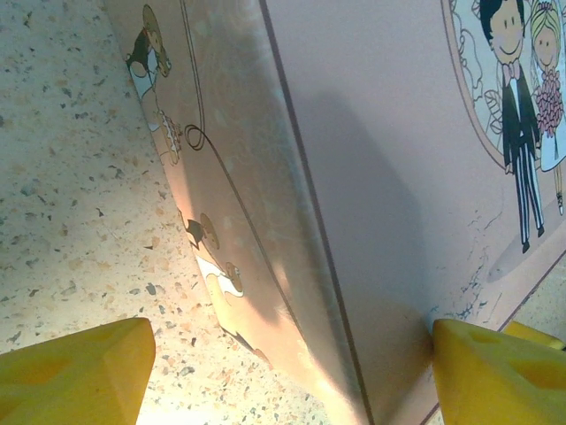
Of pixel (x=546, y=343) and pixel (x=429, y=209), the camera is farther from pixel (x=546, y=343).
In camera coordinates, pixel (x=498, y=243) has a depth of 11 cm.
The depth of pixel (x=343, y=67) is 7 cm.
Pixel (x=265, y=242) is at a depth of 8 cm.
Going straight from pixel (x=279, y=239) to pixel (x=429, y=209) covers 4 cm.
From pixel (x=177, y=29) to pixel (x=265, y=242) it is 5 cm.
